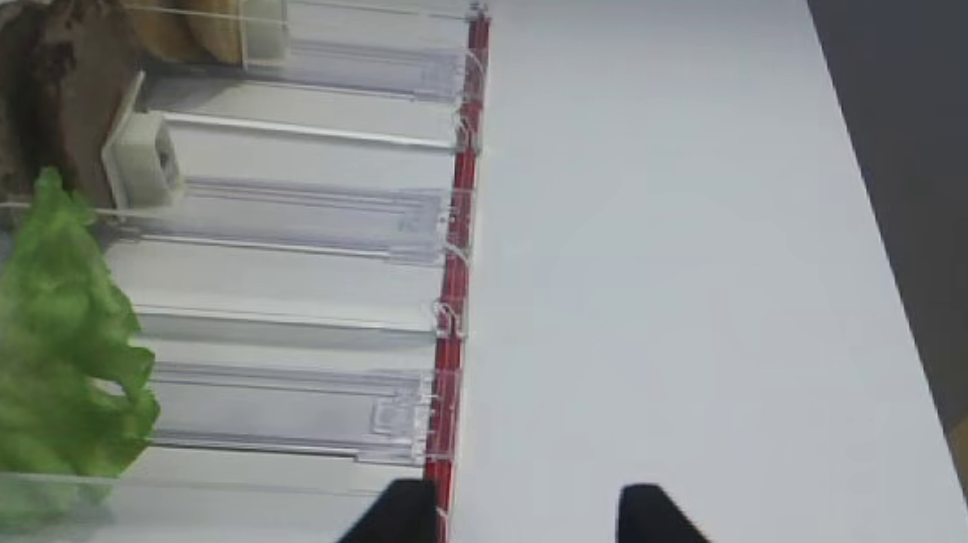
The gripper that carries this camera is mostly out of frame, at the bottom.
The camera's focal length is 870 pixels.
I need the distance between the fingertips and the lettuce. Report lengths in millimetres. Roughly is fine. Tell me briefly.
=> Close to 221 millimetres.
